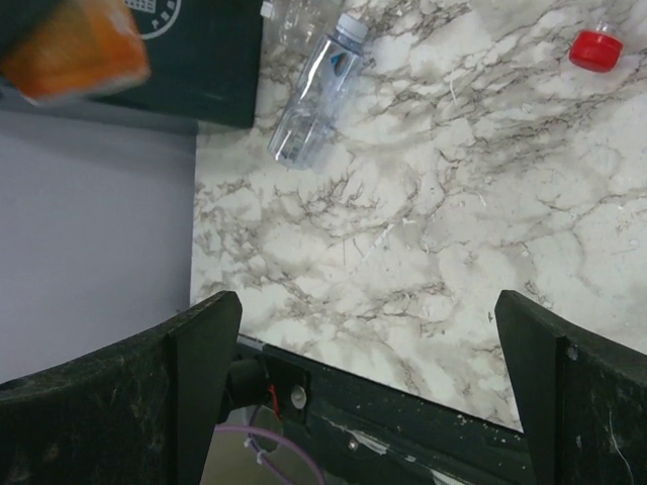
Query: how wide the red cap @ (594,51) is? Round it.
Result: Probably around 0.03m.
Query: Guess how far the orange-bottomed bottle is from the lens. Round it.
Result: I'd estimate 0.20m.
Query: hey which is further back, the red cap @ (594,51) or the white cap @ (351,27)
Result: The white cap is the more distant one.
